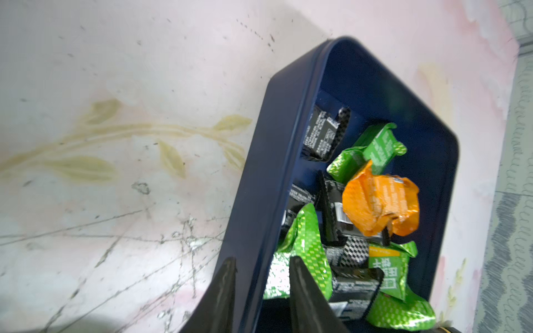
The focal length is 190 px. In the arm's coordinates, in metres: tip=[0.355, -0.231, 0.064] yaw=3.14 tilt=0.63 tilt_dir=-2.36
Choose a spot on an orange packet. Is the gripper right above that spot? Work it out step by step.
Orange packet: at (380, 199)
Spot straight below the gripper: (262, 267)
Offset right in the picture: about 0.119 m
Offset up in the picture: about 0.017 m
Picture right, in the arm's axes = (cos(yaw), sin(yaw)) = (cos(3.14), sin(3.14)) = (-1.000, 0.002)
Picture up, in the arm's axes = (-sin(yaw), cos(yaw)) = (-0.002, -1.000)
Move = offset right * picture right + offset up * picture up = 0.119 * (-1.000, 0.002) + 0.017 * (-0.002, -1.000) = (-0.119, -0.017) m
Goal = tip + move = (0.355, -0.231) + (-0.119, -0.017) = (0.236, -0.248) m
Length of the move = sqrt((-0.119)^2 + (-0.017)^2) = 0.120 m
Lined up (within 0.02 m)? 0.120 >= 0.02, so no
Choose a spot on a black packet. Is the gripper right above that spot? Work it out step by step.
Black packet: at (356, 282)
Spot straight below the gripper: (262, 267)
Offset right in the picture: about 0.096 m
Offset up in the picture: about -0.047 m
Picture right, in the arm's axes = (cos(yaw), sin(yaw)) = (cos(3.14), sin(3.14)) = (-1.000, 0.002)
Picture up, in the arm's axes = (-sin(yaw), cos(yaw)) = (-0.002, -1.000)
Move = offset right * picture right + offset up * picture up = 0.096 * (-1.000, 0.002) + (-0.047) * (-0.002, -1.000) = (-0.096, 0.047) m
Goal = tip + move = (0.355, -0.231) + (-0.096, 0.047) = (0.259, -0.184) m
Length of the move = sqrt((-0.096)^2 + 0.047^2) = 0.107 m
Lined up (within 0.02 m)? 0.107 >= 0.02, so no
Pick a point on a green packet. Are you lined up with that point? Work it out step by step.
Green packet: at (300, 244)
Spot straight below the gripper: (262, 267)
Offset right in the picture: about 0.041 m
Offset up in the picture: about -0.006 m (measured parallel to the ground, though from here the point appears above the landing spot)
Picture right, in the arm's axes = (cos(yaw), sin(yaw)) = (cos(3.14), sin(3.14)) = (-1.000, 0.002)
Picture up, in the arm's axes = (-sin(yaw), cos(yaw)) = (-0.002, -1.000)
Move = offset right * picture right + offset up * picture up = 0.041 * (-1.000, 0.002) + (-0.006) * (-0.002, -1.000) = (-0.041, 0.006) m
Goal = tip + move = (0.355, -0.231) + (-0.041, 0.006) = (0.314, -0.225) m
Length of the move = sqrt((-0.041)^2 + 0.006^2) = 0.041 m
Lined up (within 0.02 m)? 0.041 >= 0.02, so no
